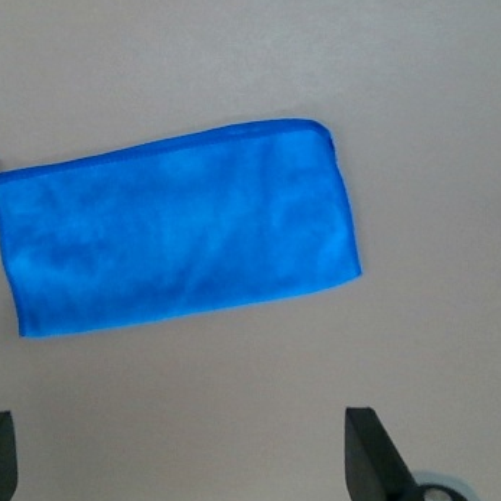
finger alignment to the bright blue towel at (224,217) ... Right 2 cm and up 2 cm
end effector to the bright blue towel at (224,217) axial ... 31 cm
